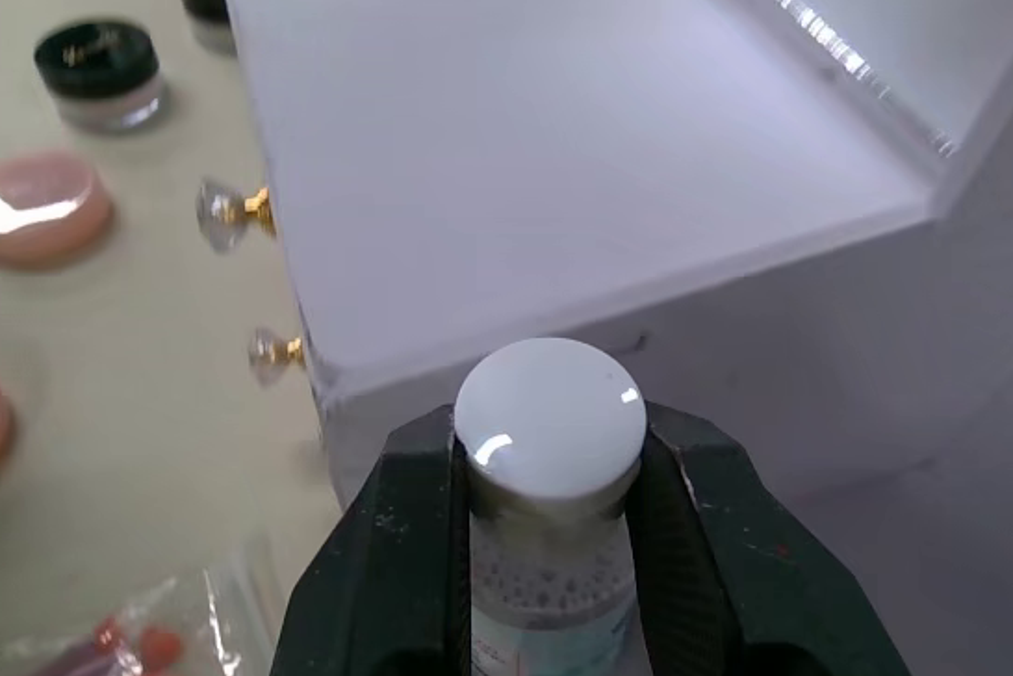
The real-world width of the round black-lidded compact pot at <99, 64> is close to five centimetres.
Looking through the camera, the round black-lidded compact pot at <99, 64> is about thirty-three centimetres away.
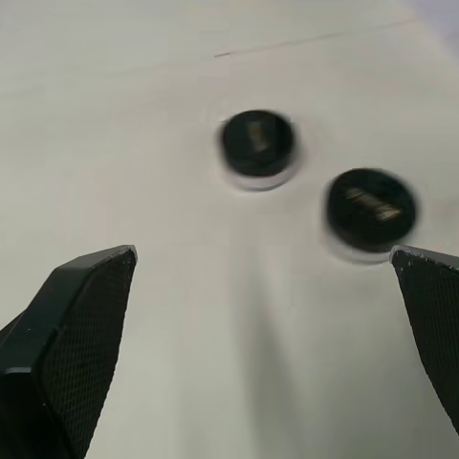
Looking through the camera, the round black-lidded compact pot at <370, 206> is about twenty centimetres away.
